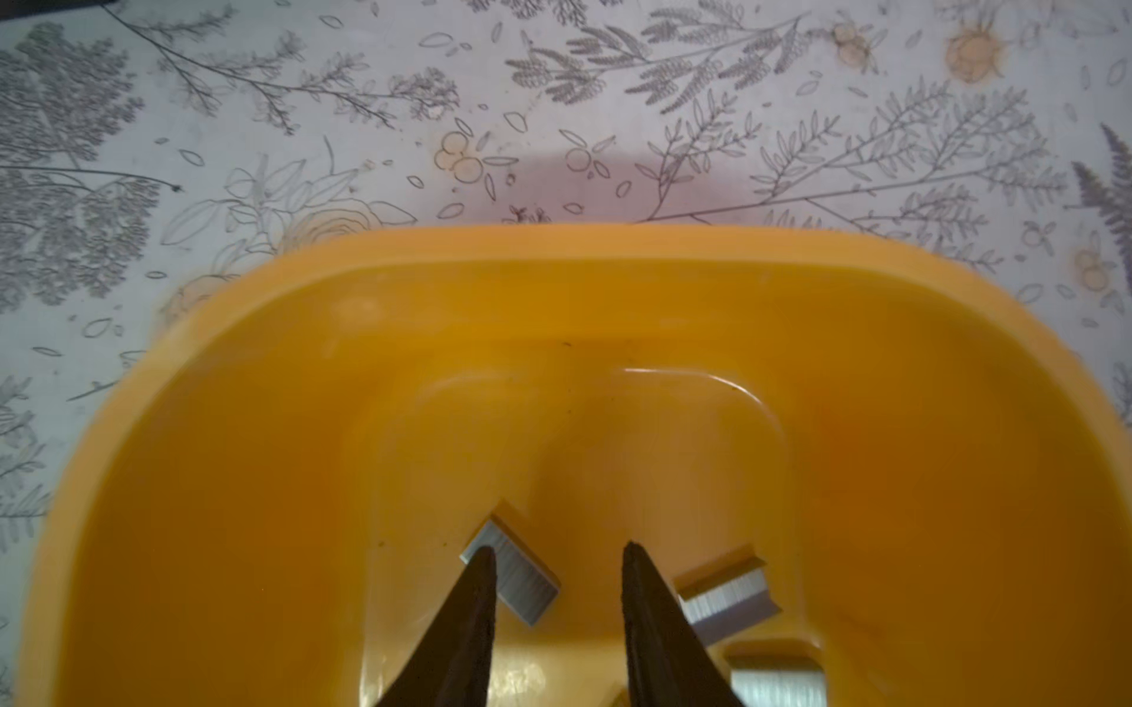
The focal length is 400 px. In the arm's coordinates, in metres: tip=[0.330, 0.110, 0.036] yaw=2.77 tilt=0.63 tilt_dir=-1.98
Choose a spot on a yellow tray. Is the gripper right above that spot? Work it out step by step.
Yellow tray: pixel (552, 245)
Where the gripper would land: (553, 541)
Offset right in the image: about -0.001 m
Offset up in the image: about 0.059 m
Image right, in the arm's axes = (cos(yaw), sin(yaw)) = (cos(2.77), sin(2.77)) = (-0.932, 0.363)
Image up, in the arm's axes = (-sin(yaw), cos(yaw)) = (-0.363, -0.932)
Move = offset right * image right + offset up * image up = -0.001 * (-0.932, 0.363) + 0.059 * (-0.363, -0.932) = (-0.020, -0.055) m
Target = tip + move = (0.330, 0.110) + (-0.020, -0.055) = (0.310, 0.055) m
Length of the move = sqrt((-0.020)^2 + (-0.055)^2) = 0.059 m
Lined up (within 0.02 m)? 0.059 >= 0.02, so no
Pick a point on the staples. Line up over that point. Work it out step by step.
Staples: pixel (526, 585)
Where the gripper would land: (553, 541)
Offset right in the image: about -0.008 m
Offset up in the image: about -0.010 m
Image right, in the arm's axes = (cos(yaw), sin(yaw)) = (cos(2.77), sin(2.77)) = (-0.932, 0.363)
Image up, in the arm's axes = (-sin(yaw), cos(yaw)) = (-0.363, -0.932)
Move = offset right * image right + offset up * image up = -0.008 * (-0.932, 0.363) + (-0.010) * (-0.363, -0.932) = (0.011, 0.006) m
Target = tip + move = (0.330, 0.110) + (0.011, 0.006) = (0.341, 0.116) m
Length of the move = sqrt(0.011^2 + 0.006^2) = 0.013 m
Lined up before moving (within 0.02 m)? 0.013 < 0.02, so yes
